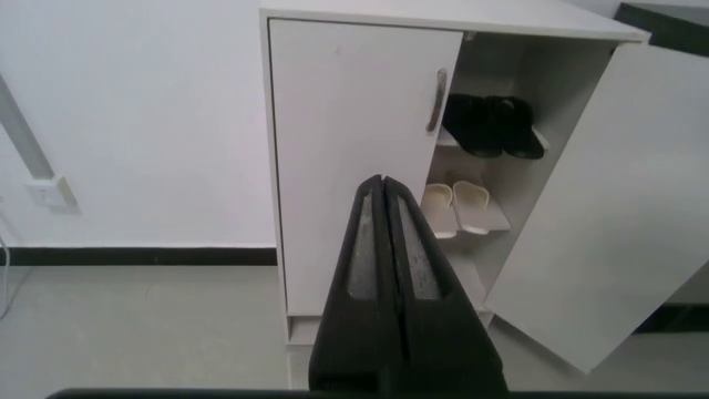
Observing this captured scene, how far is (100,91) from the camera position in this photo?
661 millimetres

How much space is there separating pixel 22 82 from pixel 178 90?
0.867 feet

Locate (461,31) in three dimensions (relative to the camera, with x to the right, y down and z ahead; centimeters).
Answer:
(12.2, -19.5, 41.1)

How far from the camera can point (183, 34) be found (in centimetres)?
61.5

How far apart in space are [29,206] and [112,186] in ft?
0.658

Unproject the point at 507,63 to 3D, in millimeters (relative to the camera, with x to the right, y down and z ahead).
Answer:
(295, -268, 694)

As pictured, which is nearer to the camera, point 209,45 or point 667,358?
point 209,45

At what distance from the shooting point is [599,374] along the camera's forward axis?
844 mm

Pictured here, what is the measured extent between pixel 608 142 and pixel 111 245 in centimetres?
104.0

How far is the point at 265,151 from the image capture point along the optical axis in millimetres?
758

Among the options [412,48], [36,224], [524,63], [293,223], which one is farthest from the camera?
[36,224]

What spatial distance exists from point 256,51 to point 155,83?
198 millimetres

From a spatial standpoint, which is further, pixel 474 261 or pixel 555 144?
pixel 474 261

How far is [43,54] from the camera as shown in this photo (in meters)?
0.617

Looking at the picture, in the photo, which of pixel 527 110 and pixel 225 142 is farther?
pixel 225 142

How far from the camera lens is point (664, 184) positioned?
0.479 meters

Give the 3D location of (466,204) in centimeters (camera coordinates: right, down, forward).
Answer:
(23.0, 0.1, 74.0)

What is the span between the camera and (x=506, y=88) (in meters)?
0.722

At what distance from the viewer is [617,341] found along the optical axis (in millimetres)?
620

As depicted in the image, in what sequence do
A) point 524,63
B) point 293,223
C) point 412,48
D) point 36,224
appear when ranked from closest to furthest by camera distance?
1. point 412,48
2. point 293,223
3. point 524,63
4. point 36,224

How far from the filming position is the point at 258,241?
3.011 ft

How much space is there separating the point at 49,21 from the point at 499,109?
759 millimetres

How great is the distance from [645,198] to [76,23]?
35.70 inches
